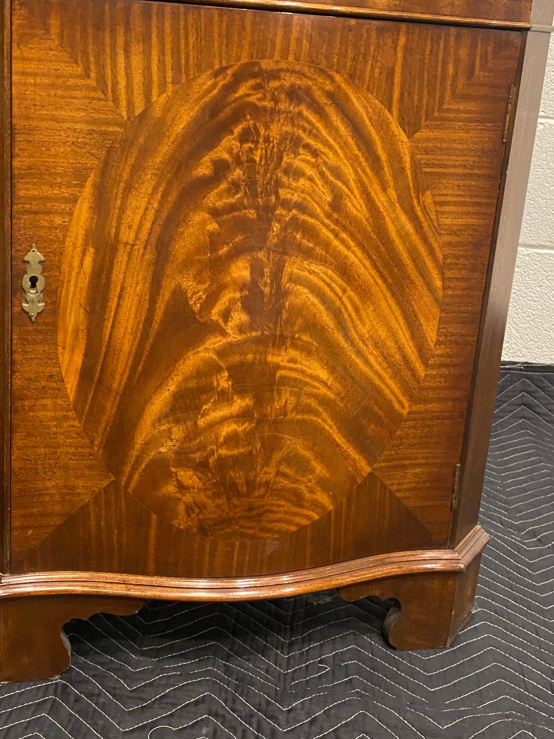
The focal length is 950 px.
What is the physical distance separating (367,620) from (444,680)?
0.14 metres

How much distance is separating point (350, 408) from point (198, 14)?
1.51ft

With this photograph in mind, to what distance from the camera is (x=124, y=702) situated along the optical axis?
43.6 inches

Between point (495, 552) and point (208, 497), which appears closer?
point (208, 497)

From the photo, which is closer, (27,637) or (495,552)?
(27,637)

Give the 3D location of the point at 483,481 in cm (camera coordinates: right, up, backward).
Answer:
(30, -16, -140)

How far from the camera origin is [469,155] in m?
1.04

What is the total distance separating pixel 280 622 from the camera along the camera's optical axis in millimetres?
1279

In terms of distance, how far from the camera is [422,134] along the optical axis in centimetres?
101

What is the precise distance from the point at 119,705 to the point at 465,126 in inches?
29.7

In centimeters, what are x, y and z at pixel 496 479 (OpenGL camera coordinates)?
(39, -19, -170)

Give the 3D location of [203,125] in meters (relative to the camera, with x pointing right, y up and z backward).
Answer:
(-0.07, 0.25, -0.94)

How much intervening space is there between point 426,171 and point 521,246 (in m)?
0.93

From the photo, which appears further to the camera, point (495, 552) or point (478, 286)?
point (495, 552)

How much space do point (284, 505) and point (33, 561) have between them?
29 cm

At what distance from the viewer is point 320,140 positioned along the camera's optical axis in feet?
3.17

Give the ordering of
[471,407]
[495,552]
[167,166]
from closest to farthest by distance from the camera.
[167,166]
[471,407]
[495,552]

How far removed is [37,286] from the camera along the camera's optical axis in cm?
98

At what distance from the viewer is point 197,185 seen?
0.96 metres

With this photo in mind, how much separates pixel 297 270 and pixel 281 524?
0.30 meters

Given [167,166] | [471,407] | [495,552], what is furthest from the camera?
[495,552]

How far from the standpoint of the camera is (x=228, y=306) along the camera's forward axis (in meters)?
1.01

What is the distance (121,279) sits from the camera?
0.99m
